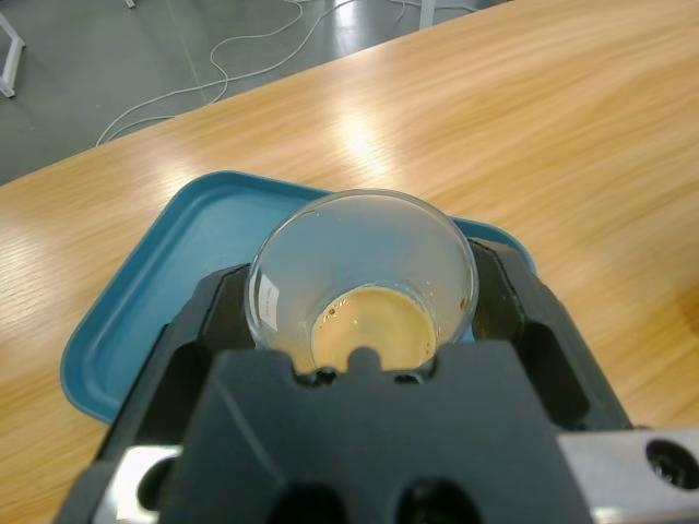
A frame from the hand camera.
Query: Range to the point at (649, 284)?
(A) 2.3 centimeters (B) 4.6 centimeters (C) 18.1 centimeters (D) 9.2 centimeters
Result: C
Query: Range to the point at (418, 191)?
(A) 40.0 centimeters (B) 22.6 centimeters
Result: B
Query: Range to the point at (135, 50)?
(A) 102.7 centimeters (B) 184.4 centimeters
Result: B
